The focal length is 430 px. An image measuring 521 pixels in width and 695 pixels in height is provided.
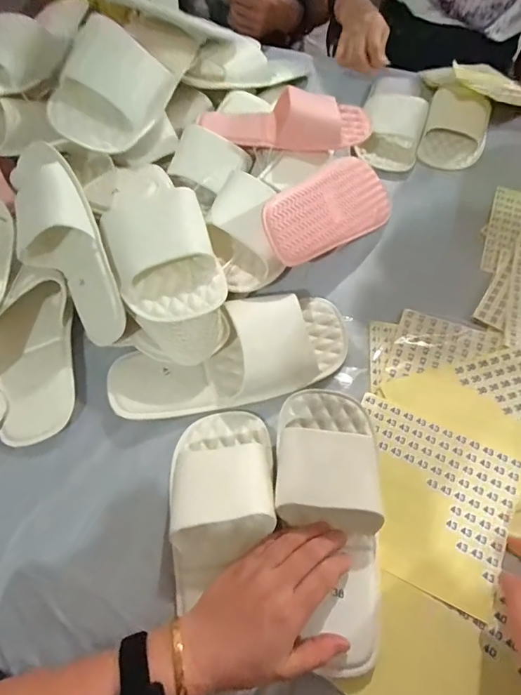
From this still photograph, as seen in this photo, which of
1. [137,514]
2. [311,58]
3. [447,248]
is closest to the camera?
[137,514]

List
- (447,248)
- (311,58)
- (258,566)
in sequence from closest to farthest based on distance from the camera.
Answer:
(258,566) → (447,248) → (311,58)

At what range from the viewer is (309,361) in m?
0.470

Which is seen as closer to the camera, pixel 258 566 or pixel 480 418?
pixel 258 566

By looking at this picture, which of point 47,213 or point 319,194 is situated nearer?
point 47,213

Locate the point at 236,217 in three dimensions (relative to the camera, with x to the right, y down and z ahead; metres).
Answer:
(-0.029, -0.153, 0.505)

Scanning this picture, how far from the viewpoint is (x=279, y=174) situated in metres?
0.577

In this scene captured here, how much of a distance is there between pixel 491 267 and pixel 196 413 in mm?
417

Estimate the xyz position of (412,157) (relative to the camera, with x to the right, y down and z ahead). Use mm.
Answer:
(229, -286, 647)

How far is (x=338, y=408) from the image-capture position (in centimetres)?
43.3

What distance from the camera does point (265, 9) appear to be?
77.7cm

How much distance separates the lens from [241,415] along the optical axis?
0.462 m

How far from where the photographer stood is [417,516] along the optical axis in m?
0.411

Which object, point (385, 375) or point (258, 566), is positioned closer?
point (258, 566)

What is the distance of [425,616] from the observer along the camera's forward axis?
14.96 inches

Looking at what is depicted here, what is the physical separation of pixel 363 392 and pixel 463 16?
2.444 ft

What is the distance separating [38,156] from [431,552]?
56.7cm

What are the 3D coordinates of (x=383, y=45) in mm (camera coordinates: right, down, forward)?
(191, -471, 669)

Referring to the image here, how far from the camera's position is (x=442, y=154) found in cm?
64.6

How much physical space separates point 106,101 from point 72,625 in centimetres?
58.1

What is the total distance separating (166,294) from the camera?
0.449 meters

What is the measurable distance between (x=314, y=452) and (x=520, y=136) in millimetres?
622

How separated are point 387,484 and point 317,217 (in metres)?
0.302
